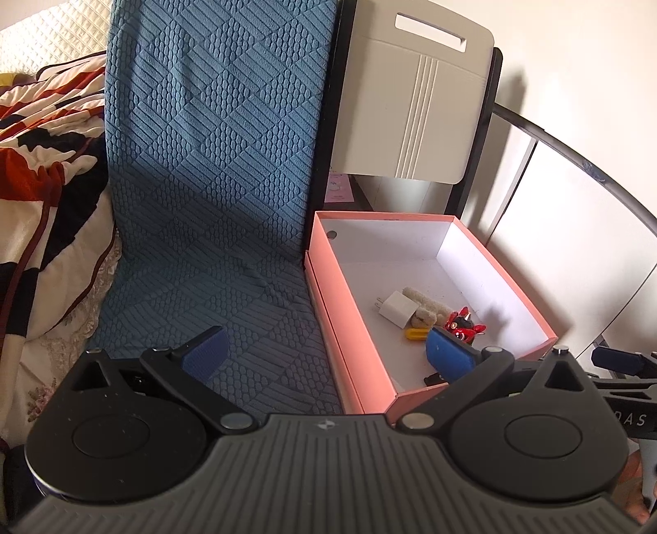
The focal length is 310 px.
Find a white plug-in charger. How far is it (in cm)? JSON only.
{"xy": [398, 308], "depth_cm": 48.2}
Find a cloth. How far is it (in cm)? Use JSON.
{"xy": [215, 88], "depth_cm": 37.8}
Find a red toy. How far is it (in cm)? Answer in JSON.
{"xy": [459, 323], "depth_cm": 40.0}
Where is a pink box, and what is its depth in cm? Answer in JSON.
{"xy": [375, 254], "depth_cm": 59.6}
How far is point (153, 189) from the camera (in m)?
0.443
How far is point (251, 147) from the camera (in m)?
0.445
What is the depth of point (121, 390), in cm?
6.1
